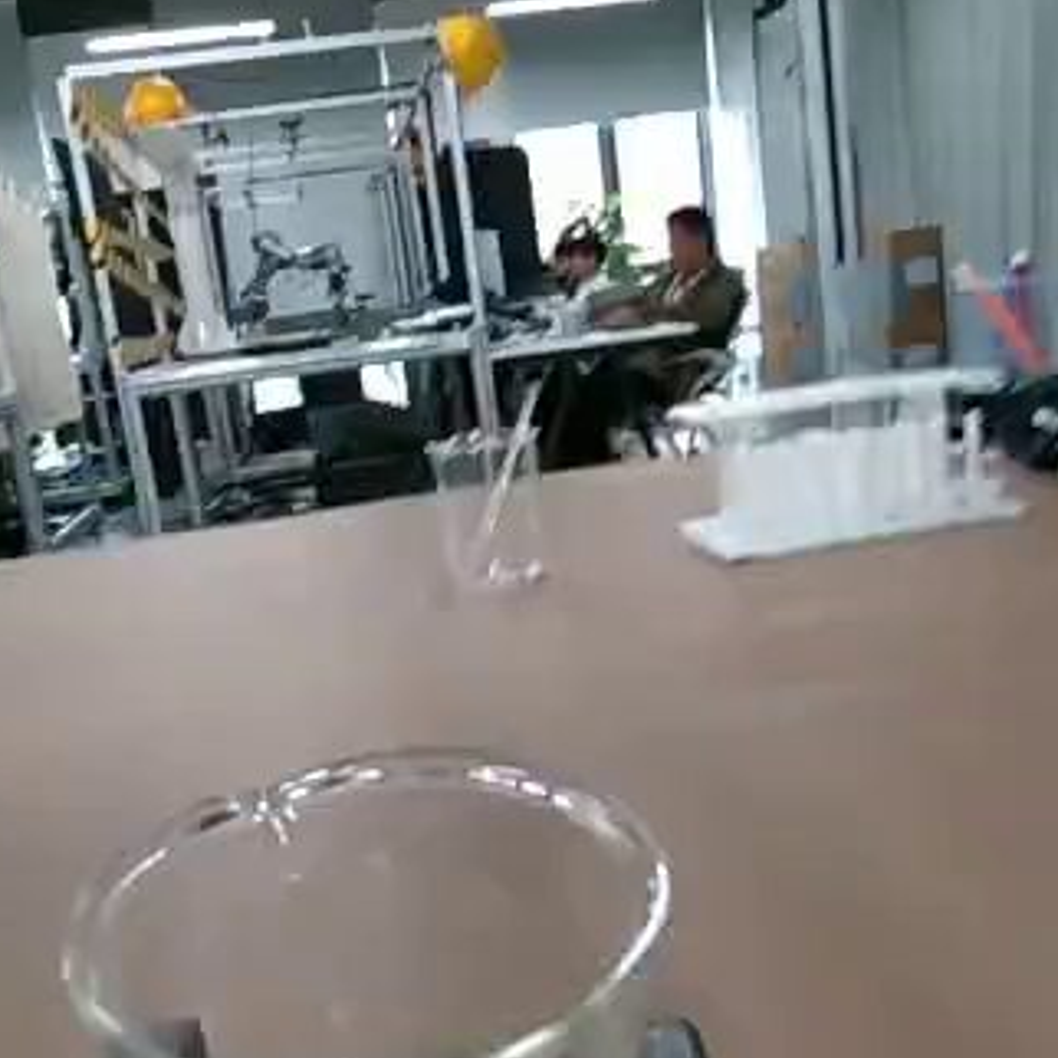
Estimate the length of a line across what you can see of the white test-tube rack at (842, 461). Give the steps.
Actual span ~ 18.2 cm
Opposite edges: (719, 482), (982, 439)
Apparent span = sqrt((982 - 719)**2 + (482 - 439)**2) = 266 px
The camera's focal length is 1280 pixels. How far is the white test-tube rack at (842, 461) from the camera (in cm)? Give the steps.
Distance = focal length * actual span / apparent span = 1280 * 18.2 / 266 = 87.6 cm
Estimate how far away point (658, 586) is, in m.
0.81
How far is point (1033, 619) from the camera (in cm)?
65.4
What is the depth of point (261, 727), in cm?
63.8
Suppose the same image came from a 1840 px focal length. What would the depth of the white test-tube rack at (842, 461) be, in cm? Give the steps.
Distance = focal length * actual span / apparent span = 1840 * 18.2 / 266 = 125.9 cm
